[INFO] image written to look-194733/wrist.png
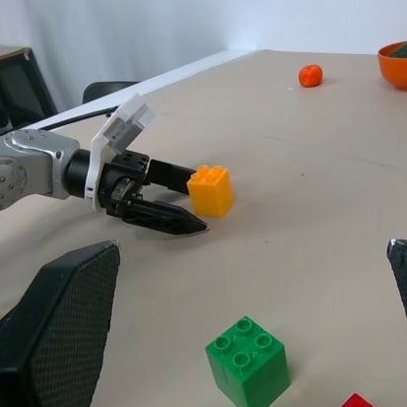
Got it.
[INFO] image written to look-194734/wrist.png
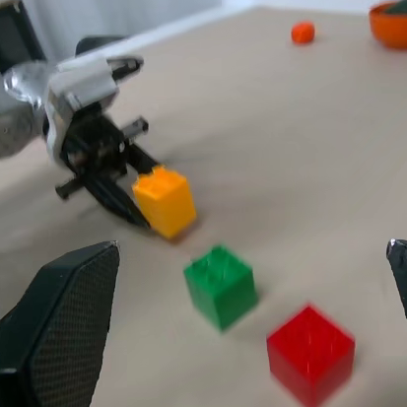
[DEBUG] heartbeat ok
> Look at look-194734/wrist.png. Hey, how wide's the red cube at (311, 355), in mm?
Around 41 mm.
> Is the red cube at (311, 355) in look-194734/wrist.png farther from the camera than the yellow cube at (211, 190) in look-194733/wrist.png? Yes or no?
No.
